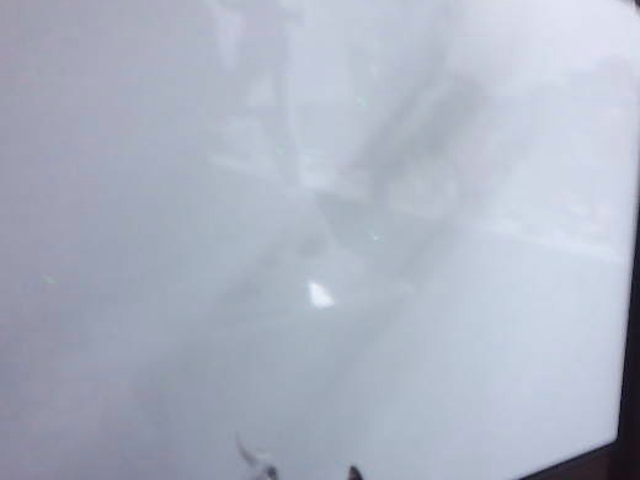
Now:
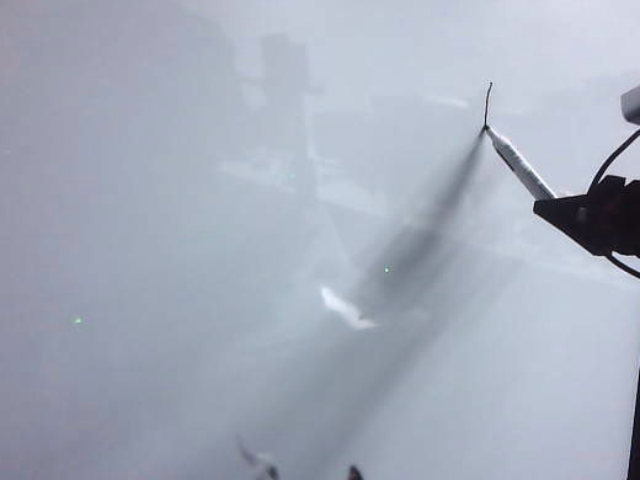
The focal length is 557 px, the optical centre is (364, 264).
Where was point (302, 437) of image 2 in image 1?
[282, 382]
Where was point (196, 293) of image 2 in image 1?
[167, 221]
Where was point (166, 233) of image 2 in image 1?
[135, 153]
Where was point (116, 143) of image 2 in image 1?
[80, 52]
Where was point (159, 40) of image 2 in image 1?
out of view
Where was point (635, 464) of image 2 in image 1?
[624, 424]
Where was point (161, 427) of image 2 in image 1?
[133, 364]
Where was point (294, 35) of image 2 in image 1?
out of view
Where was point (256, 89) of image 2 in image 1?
[228, 3]
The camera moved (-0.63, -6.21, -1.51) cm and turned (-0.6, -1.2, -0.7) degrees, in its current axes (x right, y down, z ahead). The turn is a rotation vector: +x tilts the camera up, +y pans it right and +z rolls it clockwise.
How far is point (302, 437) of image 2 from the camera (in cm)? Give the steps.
Match in image 1: (282, 382)
Lens distortion: small
With the camera's turn undone = (282, 382) rotated by (0.6, 1.2, 0.7) degrees = (293, 375)
Disparity in y = 375 - 437 = -62 px
Pixels from centre = 375 - 264 = 111 px
Depth = (focal length · move down - pixels from centre · move ahead) / disparity = (557 · (-6.21) - 111 · (-1.51)) / (-62) = (-3458.97 - (-167.61)) / (-62) = -3291.36 / (-62) = 53.1 cm
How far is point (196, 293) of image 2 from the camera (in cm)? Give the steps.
Match in image 1: (167, 221)
Lens distortion: small
With the camera's turn undone = (167, 221) rotated by (0.6, 1.2, 0.7) degrees = (180, 213)
Disparity in y = 213 - 293 = -80 px
Pixels from centre = 213 - 264 = -51 px
Depth = (focal length · move down - pixels from centre · move ahead) / disparity = (557 · (-6.21) - (-51) · (-1.51)) / (-80) = (-3458.97 - 77.01) / (-80) = -3535.98 / (-80) = 44.2 cm
